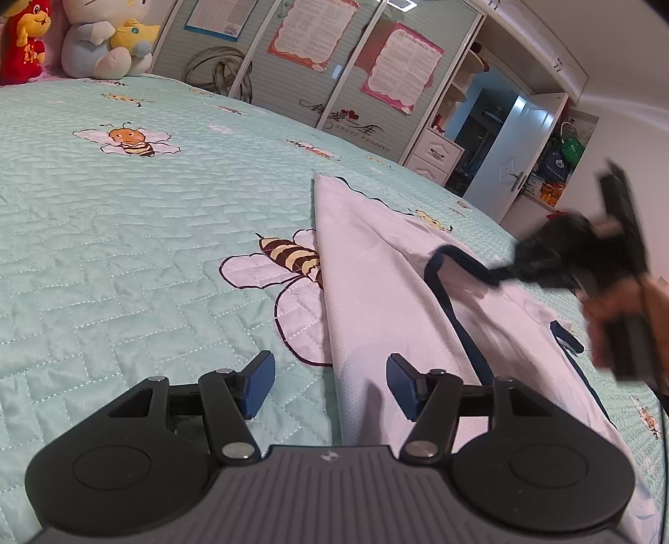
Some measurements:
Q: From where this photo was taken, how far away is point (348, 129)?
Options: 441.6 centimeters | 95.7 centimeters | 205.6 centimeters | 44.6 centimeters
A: 205.6 centimeters
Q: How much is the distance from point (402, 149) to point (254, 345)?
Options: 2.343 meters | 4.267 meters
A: 2.343 meters
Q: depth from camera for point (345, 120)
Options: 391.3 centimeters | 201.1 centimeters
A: 201.1 centimeters
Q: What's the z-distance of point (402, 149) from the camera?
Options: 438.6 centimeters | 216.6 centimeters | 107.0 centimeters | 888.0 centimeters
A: 216.6 centimeters
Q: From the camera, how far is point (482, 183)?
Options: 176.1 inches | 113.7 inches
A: 113.7 inches
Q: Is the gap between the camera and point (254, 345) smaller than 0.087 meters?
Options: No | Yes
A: No
